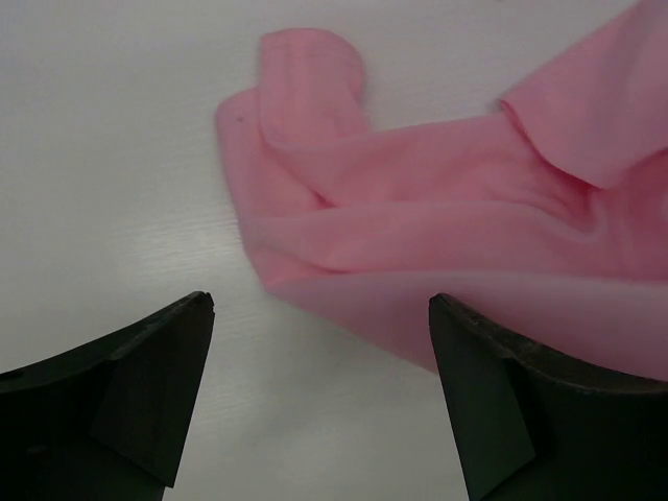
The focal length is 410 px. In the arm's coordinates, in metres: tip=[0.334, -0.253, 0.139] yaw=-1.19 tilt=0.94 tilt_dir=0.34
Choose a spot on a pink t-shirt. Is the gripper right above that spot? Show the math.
Pink t-shirt: at (525, 211)
Where the gripper would land: (318, 290)
Error right in the image ≈ 0.131 m
Error up in the image ≈ 0.049 m
Image right, in the arm's axes = (cos(yaw), sin(yaw)) = (cos(-1.19), sin(-1.19)) = (0.372, -0.928)
Image up, in the arm's axes = (-sin(yaw), cos(yaw)) = (0.928, 0.372)
Move = error right · image right + error up · image up = 0.131 · (0.372, -0.928) + 0.049 · (0.928, 0.372) = (0.094, -0.103) m
New position = tip + move = (0.334, -0.253) + (0.094, -0.103) = (0.428, -0.356) m
Length of the move = √(0.094² + (-0.103)²) = 0.139 m
Lined up (within 0.02 m)? 0.139 ≥ 0.02, so no
